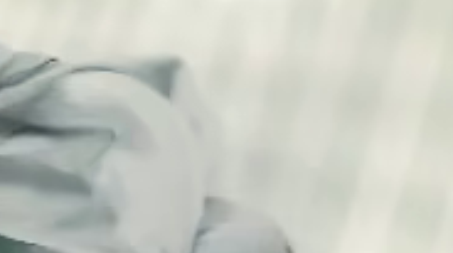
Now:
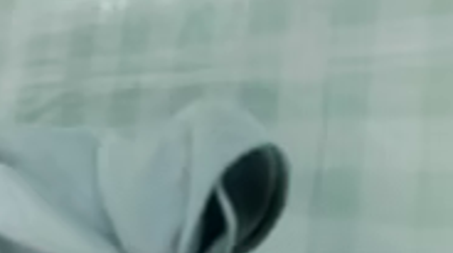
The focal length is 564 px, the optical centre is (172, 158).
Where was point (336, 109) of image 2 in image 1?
out of view
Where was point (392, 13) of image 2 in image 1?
out of view
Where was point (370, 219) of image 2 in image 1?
out of view
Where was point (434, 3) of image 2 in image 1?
out of view
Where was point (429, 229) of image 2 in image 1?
out of view
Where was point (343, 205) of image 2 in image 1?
out of view
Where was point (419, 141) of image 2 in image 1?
out of view
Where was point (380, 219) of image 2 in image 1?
out of view
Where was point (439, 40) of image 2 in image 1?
out of view
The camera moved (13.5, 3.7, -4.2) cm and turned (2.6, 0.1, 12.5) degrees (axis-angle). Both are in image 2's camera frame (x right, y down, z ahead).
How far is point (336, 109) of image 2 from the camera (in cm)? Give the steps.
In image 1: out of view, so can't triangulate
Estimated depth ≈ 45.5 cm
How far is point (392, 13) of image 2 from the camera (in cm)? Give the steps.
In image 1: out of view, so can't triangulate
Estimated depth ≈ 44.6 cm
